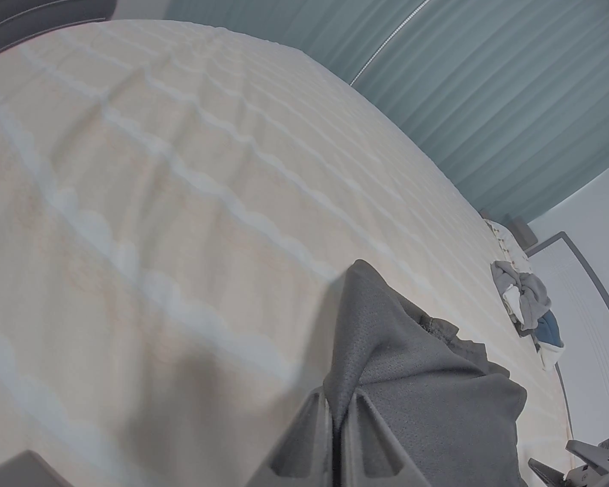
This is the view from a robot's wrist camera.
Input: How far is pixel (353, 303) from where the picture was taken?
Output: Roughly 120 millimetres.
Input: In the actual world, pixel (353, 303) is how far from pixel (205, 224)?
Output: Roughly 99 millimetres.
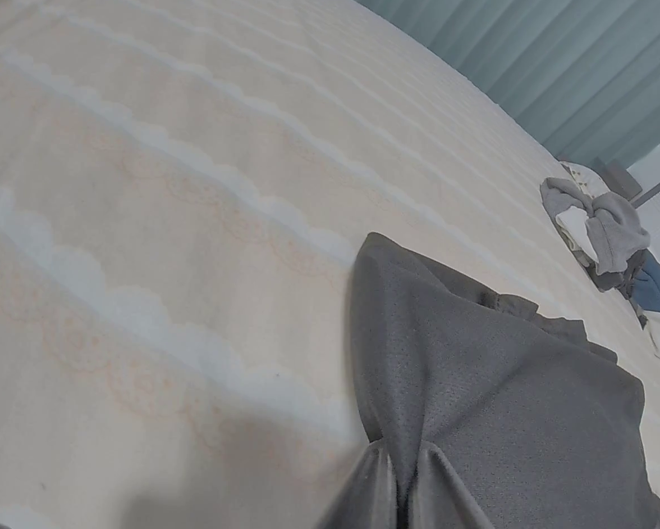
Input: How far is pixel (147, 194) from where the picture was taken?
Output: Roughly 119 millimetres.
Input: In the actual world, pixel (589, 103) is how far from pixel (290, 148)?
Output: Roughly 1721 millimetres.
